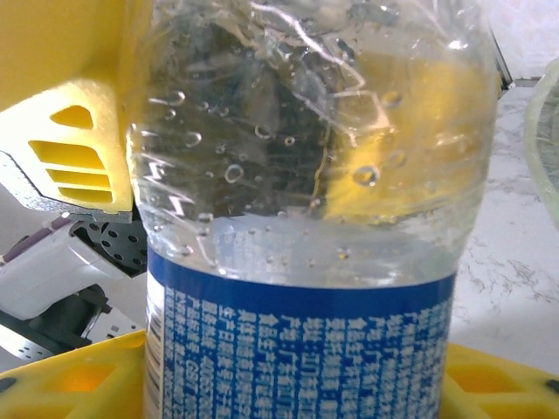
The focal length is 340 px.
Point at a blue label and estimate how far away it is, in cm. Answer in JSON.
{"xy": [255, 351], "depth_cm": 4.7}
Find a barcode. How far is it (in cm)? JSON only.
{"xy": [155, 291], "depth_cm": 5.5}
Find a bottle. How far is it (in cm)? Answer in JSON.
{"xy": [309, 135], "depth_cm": 4.6}
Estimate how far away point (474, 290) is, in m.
0.48
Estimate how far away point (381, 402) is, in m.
0.05
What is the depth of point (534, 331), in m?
0.40
